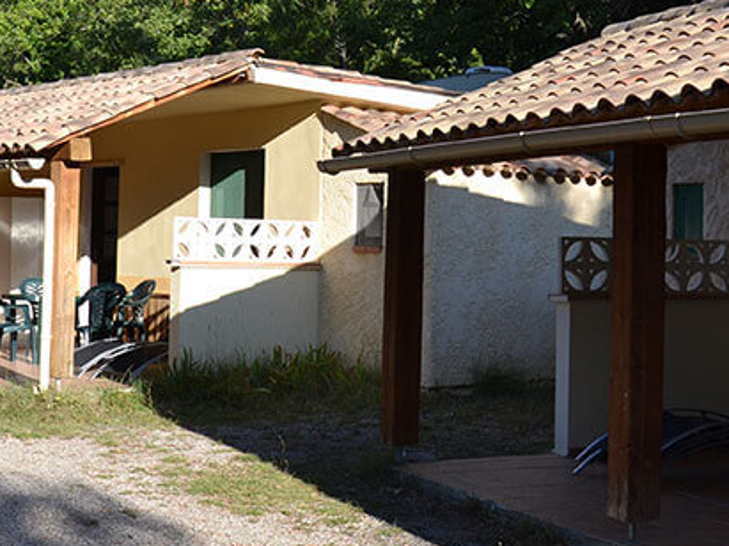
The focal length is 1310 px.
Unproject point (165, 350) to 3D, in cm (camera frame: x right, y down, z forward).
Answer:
(-223, 87, 1464)

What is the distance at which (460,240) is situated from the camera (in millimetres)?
14283

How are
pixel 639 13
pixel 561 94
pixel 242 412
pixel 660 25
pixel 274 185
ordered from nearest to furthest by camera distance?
pixel 561 94 < pixel 660 25 < pixel 242 412 < pixel 274 185 < pixel 639 13

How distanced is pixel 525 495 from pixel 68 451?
3906 millimetres

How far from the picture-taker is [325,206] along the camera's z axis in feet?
48.7

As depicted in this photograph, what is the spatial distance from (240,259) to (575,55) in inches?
236

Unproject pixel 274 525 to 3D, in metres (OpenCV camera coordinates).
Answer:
(-0.54, 1.51, 7.78)

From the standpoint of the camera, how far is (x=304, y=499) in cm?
859

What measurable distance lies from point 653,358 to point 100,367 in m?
8.57

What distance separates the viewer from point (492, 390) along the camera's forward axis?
14.1m

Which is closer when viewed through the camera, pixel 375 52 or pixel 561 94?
pixel 561 94

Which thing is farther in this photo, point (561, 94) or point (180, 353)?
point (180, 353)

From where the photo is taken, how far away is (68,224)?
12.4 meters

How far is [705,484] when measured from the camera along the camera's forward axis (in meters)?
8.56

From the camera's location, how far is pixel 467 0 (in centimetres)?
2383

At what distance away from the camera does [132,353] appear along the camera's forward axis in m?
14.5

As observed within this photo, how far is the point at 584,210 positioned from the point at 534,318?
141cm

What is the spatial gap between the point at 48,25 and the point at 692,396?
74.1 ft

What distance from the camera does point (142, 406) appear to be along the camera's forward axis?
495 inches

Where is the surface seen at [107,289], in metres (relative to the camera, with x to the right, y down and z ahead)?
(-3.09, 0.20, 15.65)

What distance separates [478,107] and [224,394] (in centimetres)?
582

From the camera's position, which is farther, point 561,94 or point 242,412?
point 242,412

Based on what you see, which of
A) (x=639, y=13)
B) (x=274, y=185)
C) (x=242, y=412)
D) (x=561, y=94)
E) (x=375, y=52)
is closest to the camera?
(x=561, y=94)
